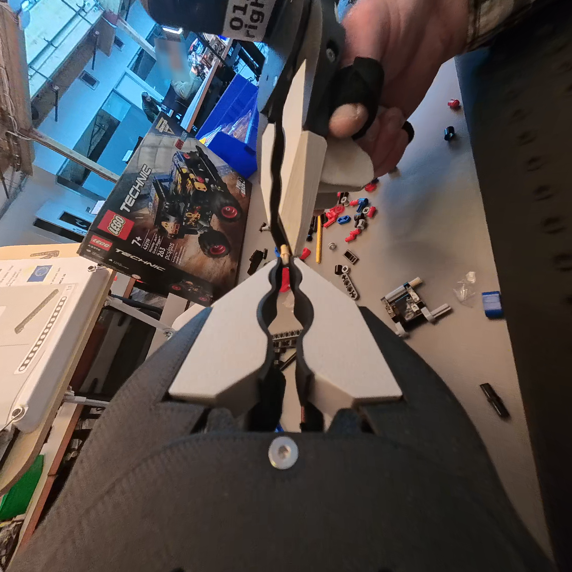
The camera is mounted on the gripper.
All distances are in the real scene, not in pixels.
Q1. What's the length of the vector from the spot at (215, 32) to the spot at (89, 555)? Tell me briefly.
A1. Straight line: 24.4 cm.

Q2. Out of the spot at (215, 32) and the spot at (549, 463), which is closer in? Tell me briefly.
A2. The spot at (549, 463), by the look of it.

Q3. what depth is the spot at (241, 555) at
Tell me briefly.
A3. Roughly 3.7 cm.

Q4. Camera-to-spot at (447, 115) range? Answer in a sentence.
A4. I'd estimate 21.8 cm.

Q5. Please identify which of the spot at (89, 555) and the spot at (504, 410) is nearest the camera. Answer in a sentence.
A5. I'd say the spot at (89, 555).

Q6. I need to know if the spot at (41, 405) is closer than 60 cm to the camera.
A6. Yes.

Q7. The spot at (504, 410) is how far from the spot at (447, 115)? Answer in a sentence.
A7. It comes to 24.1 cm.

Q8. Report the point-to-point distance between the spot at (549, 463) and the spot at (41, 405). Tell me briefly.
A8. Somewhere around 41.2 cm.

